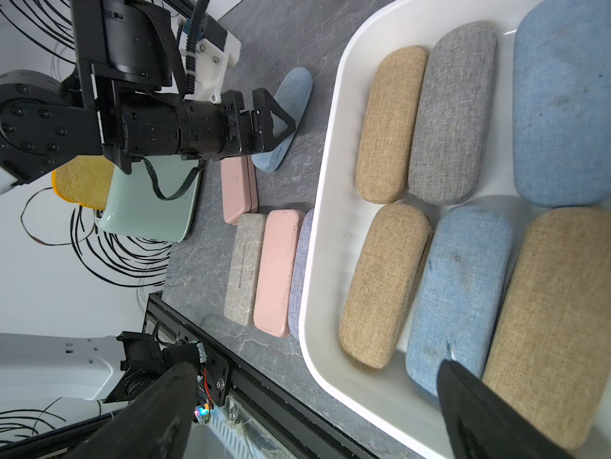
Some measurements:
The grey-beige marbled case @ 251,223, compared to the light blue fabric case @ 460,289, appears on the left side in the image.
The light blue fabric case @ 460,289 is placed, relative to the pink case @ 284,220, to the right in this shot.
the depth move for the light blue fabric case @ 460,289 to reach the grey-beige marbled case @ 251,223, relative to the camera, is farther
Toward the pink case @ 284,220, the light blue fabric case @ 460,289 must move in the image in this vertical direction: up.
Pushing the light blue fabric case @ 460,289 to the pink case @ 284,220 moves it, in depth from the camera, farther
